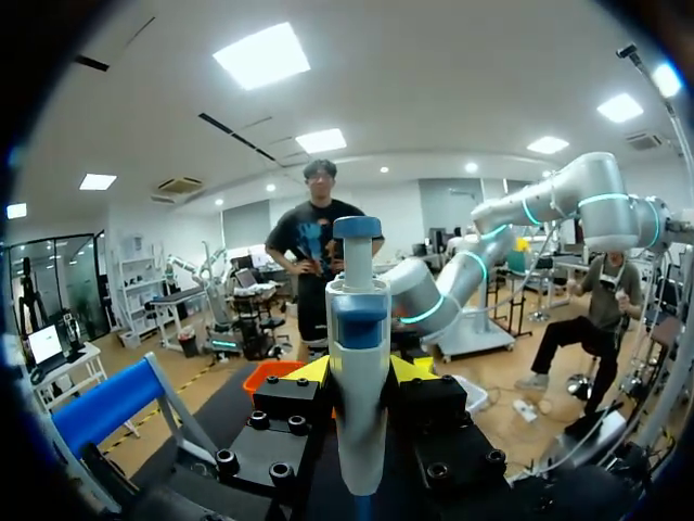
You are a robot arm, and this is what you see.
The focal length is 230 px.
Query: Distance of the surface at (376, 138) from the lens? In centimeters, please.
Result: It's 290.9 centimeters away.
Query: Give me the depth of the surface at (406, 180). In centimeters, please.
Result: It's about 507.2 centimeters away.
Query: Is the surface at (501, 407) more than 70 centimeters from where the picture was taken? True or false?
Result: True
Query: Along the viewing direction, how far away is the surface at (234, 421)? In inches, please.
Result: About 17.4 inches.
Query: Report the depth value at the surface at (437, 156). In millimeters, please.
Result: Approximately 3490 millimeters.
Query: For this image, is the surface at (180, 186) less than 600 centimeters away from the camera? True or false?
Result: True
